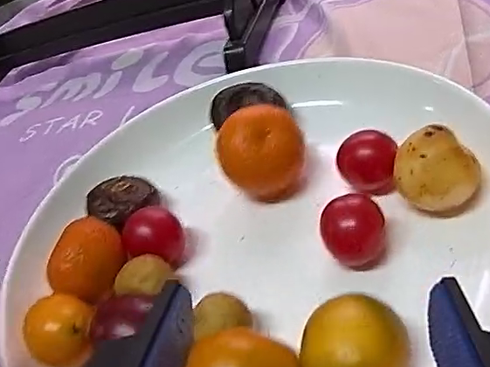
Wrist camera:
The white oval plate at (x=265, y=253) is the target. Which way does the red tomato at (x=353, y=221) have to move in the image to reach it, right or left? left
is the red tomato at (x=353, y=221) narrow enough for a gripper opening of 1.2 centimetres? no
